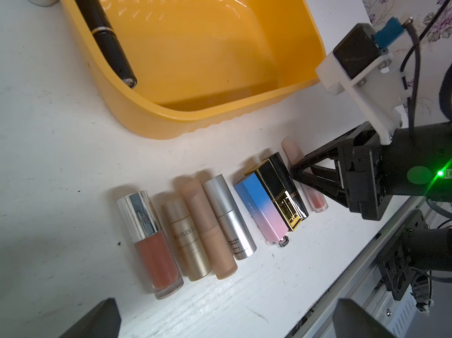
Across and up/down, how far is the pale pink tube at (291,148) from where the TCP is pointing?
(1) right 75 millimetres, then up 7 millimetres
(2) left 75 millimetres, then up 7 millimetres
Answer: (1) right 75 millimetres, then up 7 millimetres
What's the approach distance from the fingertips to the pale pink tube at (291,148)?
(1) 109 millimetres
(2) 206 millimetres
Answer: (2) 206 millimetres
